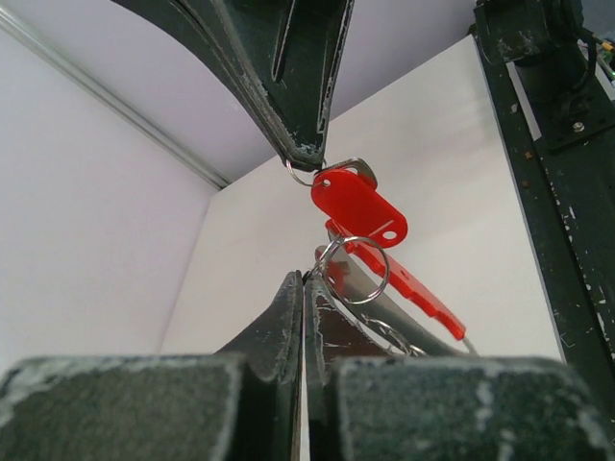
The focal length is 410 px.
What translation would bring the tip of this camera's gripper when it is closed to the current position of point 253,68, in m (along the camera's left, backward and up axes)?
(0.020, -0.008, 0.080)

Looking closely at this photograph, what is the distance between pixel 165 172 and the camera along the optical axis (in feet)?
3.300

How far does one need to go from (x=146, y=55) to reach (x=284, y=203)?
43.1 cm

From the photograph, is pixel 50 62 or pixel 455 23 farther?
pixel 50 62

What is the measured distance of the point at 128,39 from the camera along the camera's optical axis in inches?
32.89

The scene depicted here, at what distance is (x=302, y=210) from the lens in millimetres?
750

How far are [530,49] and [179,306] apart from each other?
2.488 ft

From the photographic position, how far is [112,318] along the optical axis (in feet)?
2.568

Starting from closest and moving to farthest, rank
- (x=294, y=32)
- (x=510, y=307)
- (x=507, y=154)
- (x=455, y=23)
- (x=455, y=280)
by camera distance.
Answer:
1. (x=294, y=32)
2. (x=510, y=307)
3. (x=455, y=280)
4. (x=507, y=154)
5. (x=455, y=23)

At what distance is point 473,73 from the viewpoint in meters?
0.634

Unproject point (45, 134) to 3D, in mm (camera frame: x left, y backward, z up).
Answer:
(514, -808, 188)

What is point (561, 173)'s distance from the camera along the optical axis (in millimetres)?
434

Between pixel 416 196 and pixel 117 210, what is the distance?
628mm

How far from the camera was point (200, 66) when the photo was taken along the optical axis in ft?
2.849

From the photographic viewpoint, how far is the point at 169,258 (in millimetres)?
925

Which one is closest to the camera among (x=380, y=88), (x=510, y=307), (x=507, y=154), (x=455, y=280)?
(x=510, y=307)

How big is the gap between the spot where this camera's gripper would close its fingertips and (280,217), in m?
0.640

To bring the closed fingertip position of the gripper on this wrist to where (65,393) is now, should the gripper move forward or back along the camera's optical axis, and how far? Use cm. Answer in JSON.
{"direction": "back", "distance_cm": 11.7}

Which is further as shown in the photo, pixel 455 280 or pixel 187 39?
pixel 455 280

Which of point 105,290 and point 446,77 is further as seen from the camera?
point 105,290

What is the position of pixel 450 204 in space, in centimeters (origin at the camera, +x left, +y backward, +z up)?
(-18.1, -52.3, 3.3)

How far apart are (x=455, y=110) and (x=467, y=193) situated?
0.167 m

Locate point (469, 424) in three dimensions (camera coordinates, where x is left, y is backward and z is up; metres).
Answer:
(-0.012, -0.030, -0.014)

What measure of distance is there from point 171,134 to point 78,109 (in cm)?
20.8

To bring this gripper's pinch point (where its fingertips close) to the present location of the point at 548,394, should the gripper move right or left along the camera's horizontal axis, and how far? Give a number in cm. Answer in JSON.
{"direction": "right", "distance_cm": 2.0}

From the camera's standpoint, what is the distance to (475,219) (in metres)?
0.483

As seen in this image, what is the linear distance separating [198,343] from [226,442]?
2.492 feet
